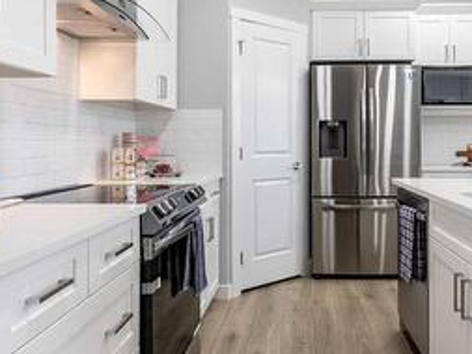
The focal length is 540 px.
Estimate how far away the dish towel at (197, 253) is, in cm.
254.1
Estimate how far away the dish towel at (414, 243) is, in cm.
270.1
